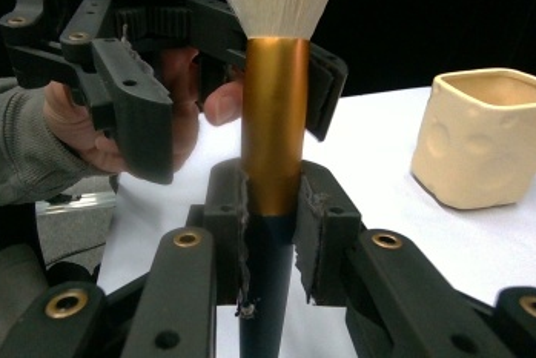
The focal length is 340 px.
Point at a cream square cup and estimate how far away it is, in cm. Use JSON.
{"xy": [489, 134], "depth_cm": 26.6}
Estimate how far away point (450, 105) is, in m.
0.287
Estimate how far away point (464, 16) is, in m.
1.065
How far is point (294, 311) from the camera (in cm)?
25.0
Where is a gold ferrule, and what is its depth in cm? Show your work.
Pixel: (274, 111)
Opposite edges: (269, 214), (278, 39)
Apparent span = √((278 − 269)² + (214 − 39)²) = 175 px
Actual span ≈ 4.2 cm
Distance = focal length × actual span ÷ apparent span = 340 × 4.2 ÷ 175 = 8.2 cm
